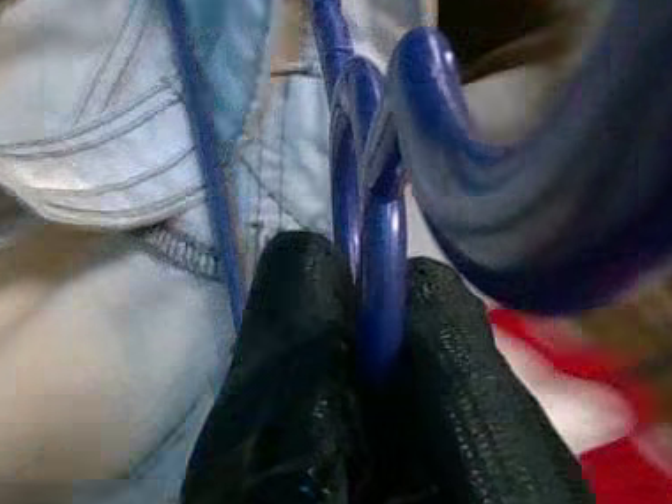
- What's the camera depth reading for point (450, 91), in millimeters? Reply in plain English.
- The depth at point (450, 91) is 68 millimetres.
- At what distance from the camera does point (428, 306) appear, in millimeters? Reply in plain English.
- From the look of it, point (428, 306) is 76 millimetres from the camera.
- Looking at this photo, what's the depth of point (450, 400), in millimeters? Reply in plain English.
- Measured from the camera, point (450, 400) is 66 millimetres away.
